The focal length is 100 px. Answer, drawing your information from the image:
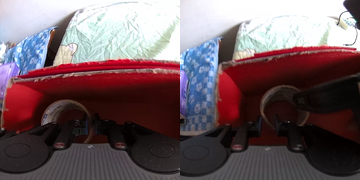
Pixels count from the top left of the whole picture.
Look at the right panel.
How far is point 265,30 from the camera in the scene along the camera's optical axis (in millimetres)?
342

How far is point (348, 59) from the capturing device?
0.462ft

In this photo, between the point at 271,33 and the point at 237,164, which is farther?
the point at 271,33

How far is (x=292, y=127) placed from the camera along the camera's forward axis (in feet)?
0.29

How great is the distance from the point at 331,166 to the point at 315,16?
1.812ft

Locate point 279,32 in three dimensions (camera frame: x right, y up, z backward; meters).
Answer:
(0.033, 0.211, -0.334)

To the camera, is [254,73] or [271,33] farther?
[271,33]

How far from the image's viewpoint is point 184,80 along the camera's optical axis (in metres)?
0.25

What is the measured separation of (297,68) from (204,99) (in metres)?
0.27

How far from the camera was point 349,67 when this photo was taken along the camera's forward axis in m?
0.16

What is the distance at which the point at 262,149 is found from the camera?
0.188 ft

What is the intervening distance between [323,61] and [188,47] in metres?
0.67

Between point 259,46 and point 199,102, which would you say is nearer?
point 199,102

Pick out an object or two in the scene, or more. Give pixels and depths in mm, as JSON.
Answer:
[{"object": "red box", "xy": [292, 69], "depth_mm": 154}, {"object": "tape roll", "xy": [284, 102], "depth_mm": 221}]

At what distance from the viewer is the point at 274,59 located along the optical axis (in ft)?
0.42

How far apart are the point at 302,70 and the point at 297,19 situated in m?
0.36

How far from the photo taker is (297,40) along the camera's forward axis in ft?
1.01

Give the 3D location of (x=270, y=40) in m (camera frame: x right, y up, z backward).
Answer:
(0.001, 0.167, -0.316)
